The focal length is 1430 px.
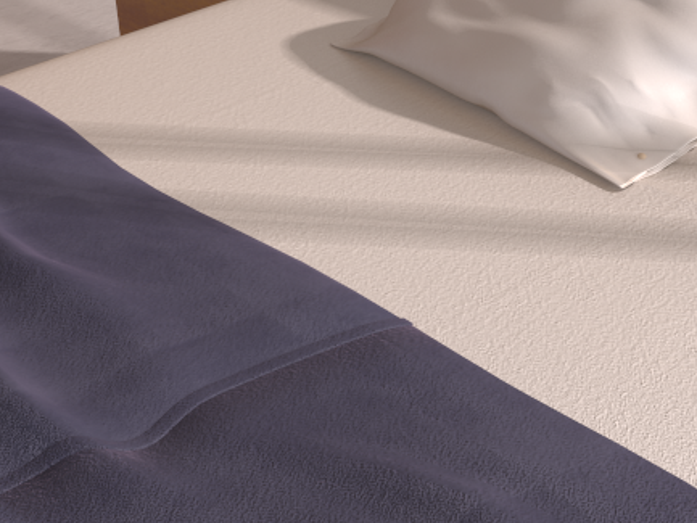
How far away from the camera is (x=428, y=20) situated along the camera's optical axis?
2.65m

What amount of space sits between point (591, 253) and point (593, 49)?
47 centimetres

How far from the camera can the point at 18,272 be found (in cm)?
200

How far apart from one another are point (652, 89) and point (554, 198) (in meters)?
0.28

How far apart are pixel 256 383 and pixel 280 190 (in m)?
0.58

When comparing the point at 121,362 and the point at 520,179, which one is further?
the point at 520,179

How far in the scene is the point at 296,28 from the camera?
2943mm

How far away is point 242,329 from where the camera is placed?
1.91 m

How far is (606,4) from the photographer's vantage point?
246cm

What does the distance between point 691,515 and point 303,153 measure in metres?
1.04

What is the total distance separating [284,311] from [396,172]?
0.48 metres

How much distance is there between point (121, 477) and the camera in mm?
1605

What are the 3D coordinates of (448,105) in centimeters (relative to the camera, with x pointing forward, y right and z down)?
(256, 18, -28)

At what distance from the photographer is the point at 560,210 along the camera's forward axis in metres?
2.21

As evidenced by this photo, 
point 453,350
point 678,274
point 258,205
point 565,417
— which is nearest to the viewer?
point 565,417

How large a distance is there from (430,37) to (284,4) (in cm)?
57

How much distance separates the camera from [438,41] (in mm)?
2598

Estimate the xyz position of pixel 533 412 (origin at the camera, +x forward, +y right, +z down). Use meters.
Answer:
(1.75, 0.22, 0.18)

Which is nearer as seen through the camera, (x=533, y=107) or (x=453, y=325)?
(x=453, y=325)

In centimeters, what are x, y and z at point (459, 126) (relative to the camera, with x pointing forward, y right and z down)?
(248, 19, -23)

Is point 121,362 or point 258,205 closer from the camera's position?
point 121,362

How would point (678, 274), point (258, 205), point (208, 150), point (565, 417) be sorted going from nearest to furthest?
point (565, 417)
point (678, 274)
point (258, 205)
point (208, 150)

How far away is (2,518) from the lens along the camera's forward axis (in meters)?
1.57
